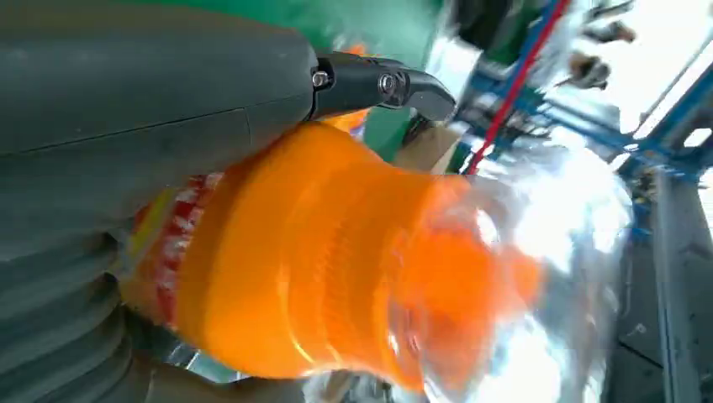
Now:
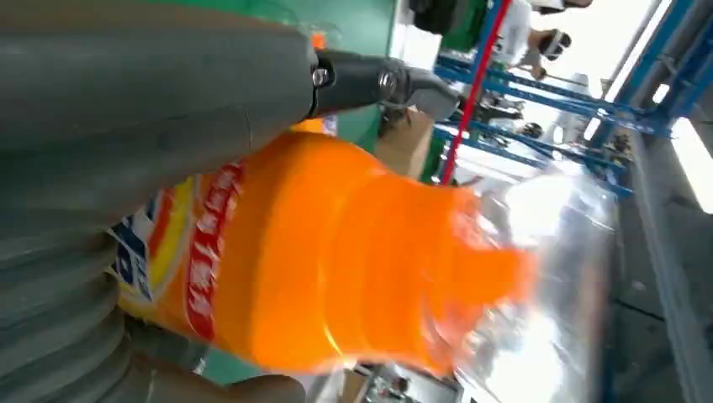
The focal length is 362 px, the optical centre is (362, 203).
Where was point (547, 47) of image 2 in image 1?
[585, 74]
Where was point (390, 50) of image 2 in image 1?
[427, 63]
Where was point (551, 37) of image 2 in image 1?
[590, 65]
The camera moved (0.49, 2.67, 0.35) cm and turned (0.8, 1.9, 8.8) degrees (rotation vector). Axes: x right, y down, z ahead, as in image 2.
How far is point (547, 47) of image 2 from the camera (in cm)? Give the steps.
Same point in image 1: (585, 74)
Lens distortion: small
Without the rotation = (585, 74) rotated by (-0.8, -1.9, -8.8) degrees = (546, 51)
Shift in y = 51 - 47 = 4 px, too small to triangulate
Depth ≈ 211.5 cm
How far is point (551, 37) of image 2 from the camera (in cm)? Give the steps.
Same point in image 1: (590, 65)
Lens distortion: small
Without the rotation = (590, 65) rotated by (-0.8, -1.9, -8.8) degrees = (550, 42)
Shift in y = 42 - 37 = 5 px, too small to triangulate
Depth ≈ 210.5 cm
